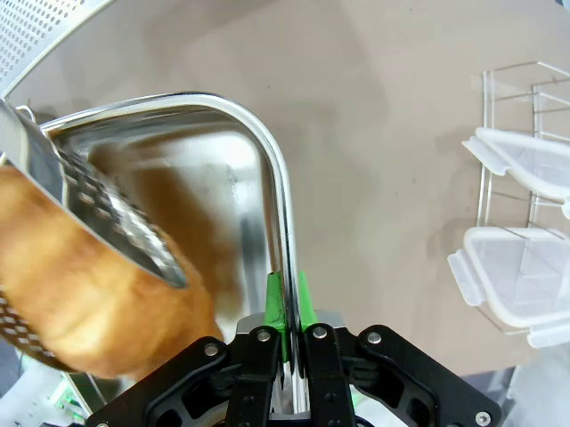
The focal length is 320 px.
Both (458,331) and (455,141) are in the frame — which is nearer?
(455,141)

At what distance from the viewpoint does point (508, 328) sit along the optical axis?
39.7 cm

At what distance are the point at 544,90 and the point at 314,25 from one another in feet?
1.07

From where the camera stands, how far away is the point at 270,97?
1.105ft

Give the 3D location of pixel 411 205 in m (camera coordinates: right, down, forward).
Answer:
(0.148, -0.017, 0.360)

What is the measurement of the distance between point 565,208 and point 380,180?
206 millimetres

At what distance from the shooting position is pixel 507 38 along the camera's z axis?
303mm

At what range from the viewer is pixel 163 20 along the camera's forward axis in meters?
0.32

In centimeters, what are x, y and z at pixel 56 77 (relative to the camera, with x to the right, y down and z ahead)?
(-31.1, -19.5, 33.2)

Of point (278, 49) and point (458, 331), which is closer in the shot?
point (278, 49)

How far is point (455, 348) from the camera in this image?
406mm

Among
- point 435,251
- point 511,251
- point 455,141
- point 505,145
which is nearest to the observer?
point 505,145

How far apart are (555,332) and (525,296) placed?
51mm

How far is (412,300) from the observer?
1.273ft

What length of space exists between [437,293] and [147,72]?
0.45 m

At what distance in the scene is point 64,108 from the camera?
34.2 centimetres

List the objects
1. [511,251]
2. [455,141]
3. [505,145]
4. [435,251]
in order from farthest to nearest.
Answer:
[435,251]
[455,141]
[511,251]
[505,145]

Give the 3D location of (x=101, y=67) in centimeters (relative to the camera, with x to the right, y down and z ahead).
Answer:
(-23.1, -19.3, 33.0)

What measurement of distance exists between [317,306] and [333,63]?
287 mm

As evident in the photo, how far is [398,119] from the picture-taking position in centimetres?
33.8

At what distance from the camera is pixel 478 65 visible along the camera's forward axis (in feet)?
1.04

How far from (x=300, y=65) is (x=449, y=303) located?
1.158ft
